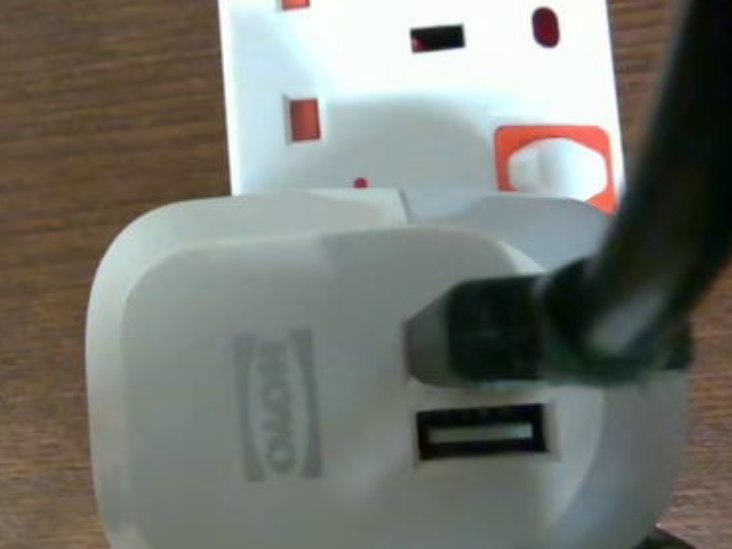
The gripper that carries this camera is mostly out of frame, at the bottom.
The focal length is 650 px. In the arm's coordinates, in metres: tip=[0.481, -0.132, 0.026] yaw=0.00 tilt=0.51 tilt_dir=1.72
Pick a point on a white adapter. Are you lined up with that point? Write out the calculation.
White adapter: at (379, 418)
Spot straight below the gripper: (272, 532)
Offset right in the image ≈ 0.014 m
Offset up in the image ≈ 0.019 m
Image right, in the arm's axes = (cos(yaw), sin(yaw)) = (cos(0.00), sin(0.00)) = (1.000, 0.000)
Image up, in the arm's axes = (-sin(yaw), cos(yaw)) = (0.000, 1.000)
Move = offset right · image right + offset up · image up = 0.014 · (1.000, 0.000) + 0.019 · (0.000, 1.000) = (0.014, 0.019) m
Target = tip + move = (0.481, -0.132) + (0.014, 0.019) = (0.495, -0.113) m
Distance to move = √(0.014² + 0.019²) = 0.024 m
Lined up (within 0.02 m)? 0.024 ≥ 0.02, so no
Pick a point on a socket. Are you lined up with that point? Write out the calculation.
Socket: at (417, 58)
Spot straight below the gripper: (272, 532)
Offset right in the image ≈ 0.023 m
Offset up in the image ≈ 0.078 m
Image right, in the arm's axes = (cos(yaw), sin(yaw)) = (cos(0.00), sin(0.00)) = (1.000, 0.000)
Image up, in the arm's axes = (-sin(yaw), cos(yaw)) = (0.000, 1.000)
Move = offset right · image right + offset up · image up = 0.023 · (1.000, 0.000) + 0.078 · (0.000, 1.000) = (0.023, 0.078) m
Target = tip + move = (0.481, -0.132) + (0.023, 0.078) = (0.504, -0.054) m
Distance to move = √(0.023² + 0.078²) = 0.081 m
Lined up (within 0.02 m)? 0.081 ≥ 0.02, so no
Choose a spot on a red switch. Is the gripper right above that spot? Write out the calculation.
Red switch: at (557, 158)
Spot straight below the gripper: (272, 532)
Offset right in the image ≈ 0.047 m
Offset up in the image ≈ 0.060 m
Image right, in the arm's axes = (cos(yaw), sin(yaw)) = (cos(0.00), sin(0.00)) = (1.000, 0.000)
Image up, in the arm's axes = (-sin(yaw), cos(yaw)) = (0.000, 1.000)
Move = offset right · image right + offset up · image up = 0.047 · (1.000, 0.000) + 0.060 · (0.000, 1.000) = (0.047, 0.060) m
Target = tip + move = (0.481, -0.132) + (0.047, 0.060) = (0.528, -0.072) m
Distance to move = √(0.047² + 0.060²) = 0.076 m
Lined up (within 0.02 m)? 0.076 ≥ 0.02, so no
